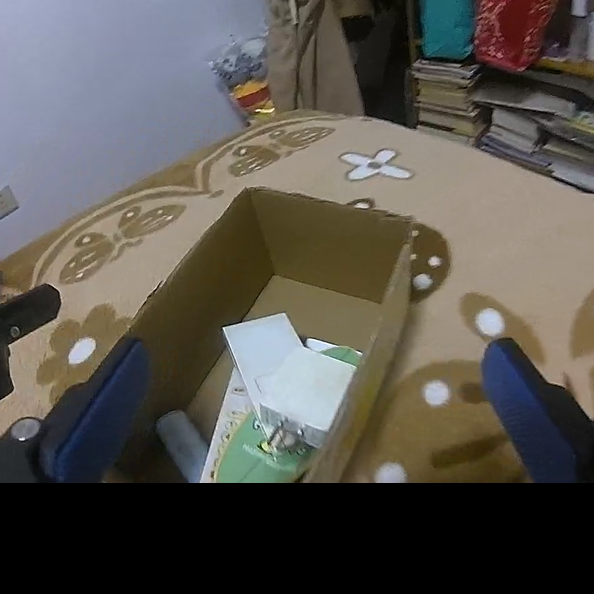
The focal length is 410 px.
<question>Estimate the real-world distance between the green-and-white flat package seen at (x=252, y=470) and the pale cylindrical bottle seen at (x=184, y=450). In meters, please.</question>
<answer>As the crow flies, the green-and-white flat package seen at (x=252, y=470) to the pale cylindrical bottle seen at (x=184, y=450) is 0.072 m.</answer>
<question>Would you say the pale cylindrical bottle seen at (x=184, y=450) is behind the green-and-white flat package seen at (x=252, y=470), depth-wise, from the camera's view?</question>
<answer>Yes.</answer>
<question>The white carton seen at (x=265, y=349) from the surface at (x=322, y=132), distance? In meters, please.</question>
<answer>distance from the white carton seen at (x=265, y=349) to the surface at (x=322, y=132) is roughly 0.480 m</answer>
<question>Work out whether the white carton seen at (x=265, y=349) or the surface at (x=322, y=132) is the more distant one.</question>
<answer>Of the white carton seen at (x=265, y=349) and the surface at (x=322, y=132), the more distant from the viewpoint is the surface at (x=322, y=132).</answer>
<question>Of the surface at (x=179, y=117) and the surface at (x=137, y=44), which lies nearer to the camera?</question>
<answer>Of the surface at (x=179, y=117) and the surface at (x=137, y=44), the one in front from the camera's view is the surface at (x=137, y=44).</answer>
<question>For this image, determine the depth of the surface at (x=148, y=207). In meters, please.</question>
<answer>The z-distance from the camera to the surface at (x=148, y=207) is 0.581 m.</answer>
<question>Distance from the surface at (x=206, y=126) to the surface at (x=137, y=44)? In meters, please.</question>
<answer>The 3D distance between the surface at (x=137, y=44) and the surface at (x=206, y=126) comes to 0.403 m.</answer>
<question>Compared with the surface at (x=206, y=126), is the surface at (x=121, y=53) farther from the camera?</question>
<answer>No.</answer>
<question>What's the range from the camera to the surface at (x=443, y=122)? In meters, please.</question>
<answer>The camera depth at the surface at (x=443, y=122) is 1.196 m.</answer>
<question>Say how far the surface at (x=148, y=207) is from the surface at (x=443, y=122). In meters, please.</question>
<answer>distance from the surface at (x=148, y=207) to the surface at (x=443, y=122) is roughly 0.966 m</answer>
